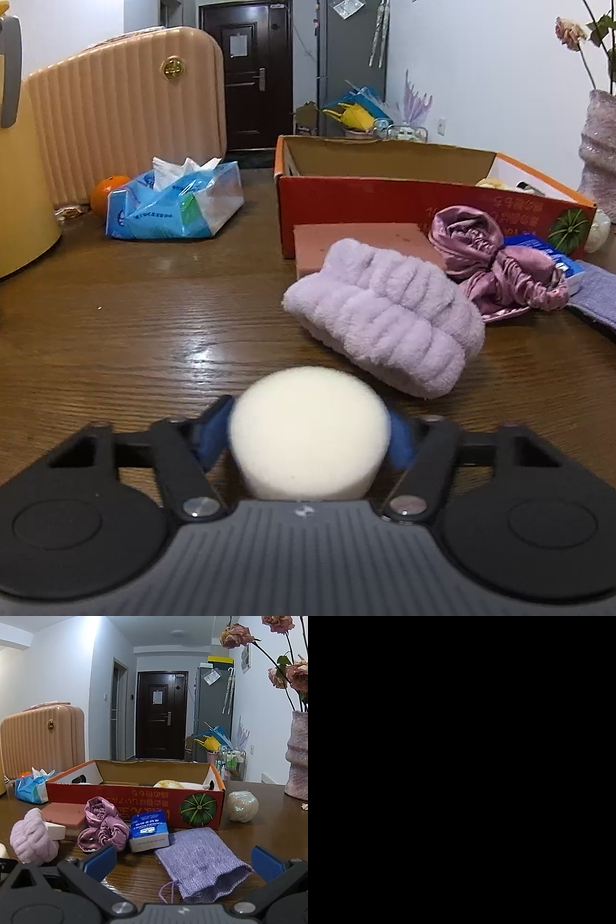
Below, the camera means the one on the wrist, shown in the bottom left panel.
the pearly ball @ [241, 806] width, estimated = 58mm
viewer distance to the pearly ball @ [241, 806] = 352mm
